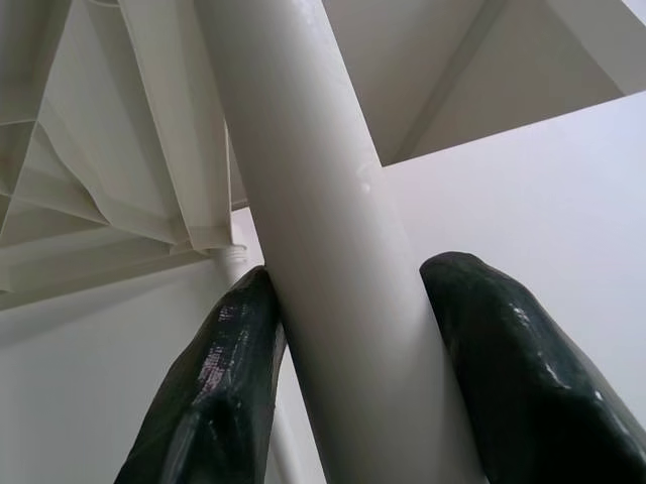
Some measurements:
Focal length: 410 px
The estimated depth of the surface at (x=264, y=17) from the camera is 8.4 cm.
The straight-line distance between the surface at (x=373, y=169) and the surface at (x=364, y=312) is 3.0 cm.
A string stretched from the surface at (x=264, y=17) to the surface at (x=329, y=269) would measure 5.4 cm.
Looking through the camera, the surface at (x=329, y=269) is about 7.5 cm away.
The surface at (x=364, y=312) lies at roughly 7.3 cm from the camera.
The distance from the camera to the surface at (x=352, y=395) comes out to 7.1 cm.
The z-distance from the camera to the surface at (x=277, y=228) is 8.1 cm.
